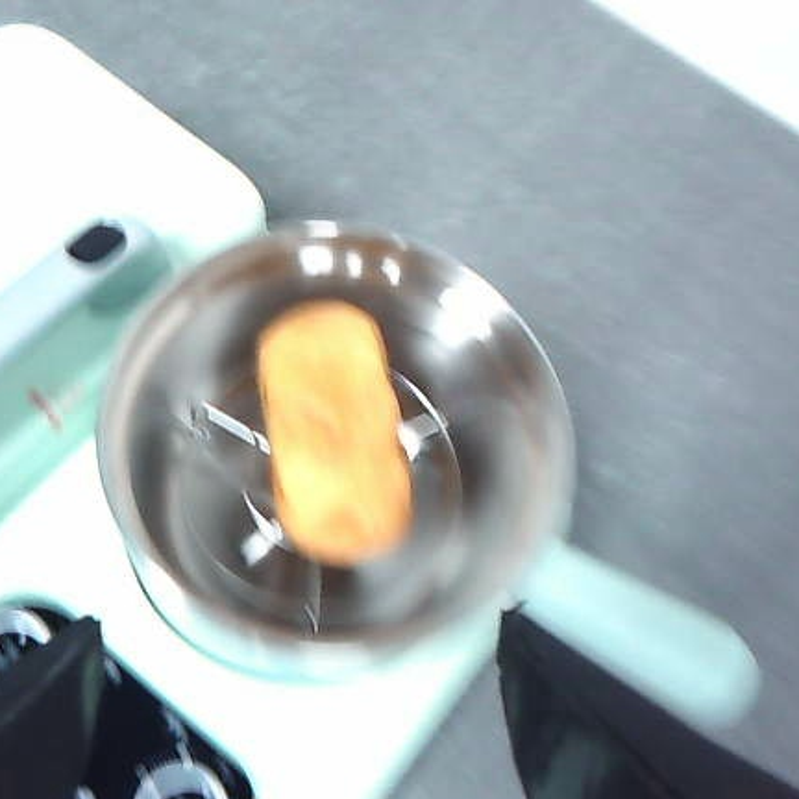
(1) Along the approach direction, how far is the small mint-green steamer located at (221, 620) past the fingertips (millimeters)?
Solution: 102
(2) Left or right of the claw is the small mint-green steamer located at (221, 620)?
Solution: left
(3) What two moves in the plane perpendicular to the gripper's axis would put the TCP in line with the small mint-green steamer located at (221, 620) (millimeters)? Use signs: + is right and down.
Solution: -23, 64
